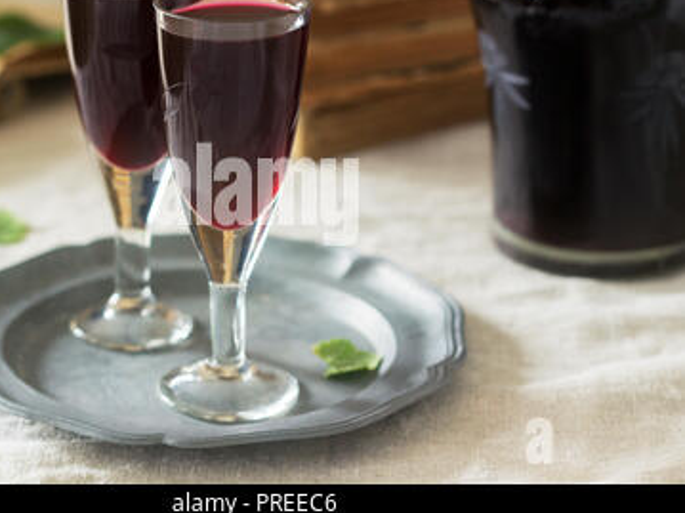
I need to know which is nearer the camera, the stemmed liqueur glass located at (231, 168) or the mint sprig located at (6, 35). The stemmed liqueur glass.
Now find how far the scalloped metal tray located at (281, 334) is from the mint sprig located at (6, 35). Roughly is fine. 322 millimetres.
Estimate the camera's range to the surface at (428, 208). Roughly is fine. 887 millimetres.
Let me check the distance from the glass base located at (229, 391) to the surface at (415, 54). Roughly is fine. 291 millimetres.
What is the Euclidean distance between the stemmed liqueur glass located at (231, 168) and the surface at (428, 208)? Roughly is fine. 230 millimetres.
